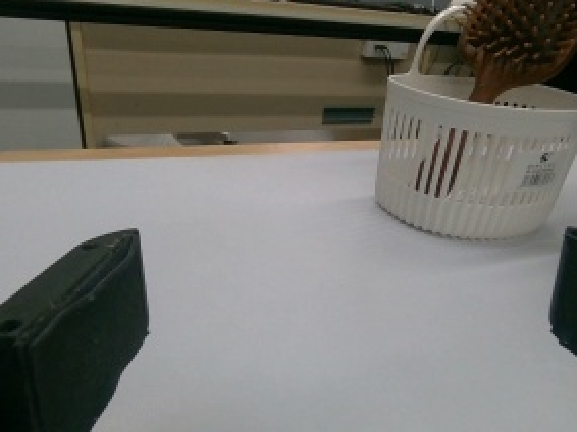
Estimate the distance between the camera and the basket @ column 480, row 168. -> Somewhere near 0.296 meters.
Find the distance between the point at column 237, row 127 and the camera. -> 1.536 meters from the camera.
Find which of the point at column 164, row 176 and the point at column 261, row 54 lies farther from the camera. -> I'd go with the point at column 261, row 54.
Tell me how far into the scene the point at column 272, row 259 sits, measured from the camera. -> The camera is 0.282 meters from the point at column 272, row 259.
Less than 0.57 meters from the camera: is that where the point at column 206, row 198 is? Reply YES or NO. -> YES
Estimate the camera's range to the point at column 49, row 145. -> The camera is 1.314 meters from the point at column 49, row 145.
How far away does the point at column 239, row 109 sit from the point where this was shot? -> Its depth is about 1.506 meters.
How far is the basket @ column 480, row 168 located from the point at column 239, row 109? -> About 1.289 meters, straight-line.
